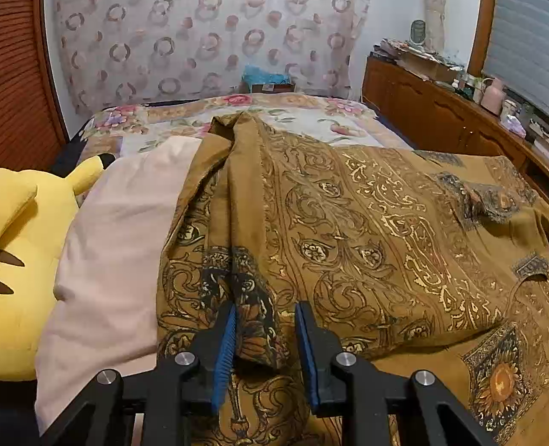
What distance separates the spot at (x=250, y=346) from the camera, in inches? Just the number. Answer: 3.9
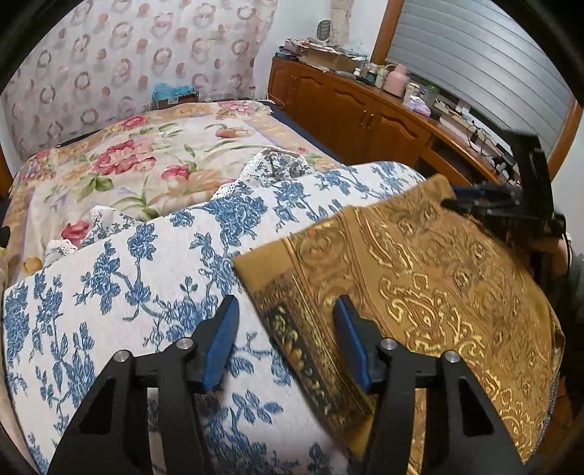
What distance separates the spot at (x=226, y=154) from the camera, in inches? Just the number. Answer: 27.2
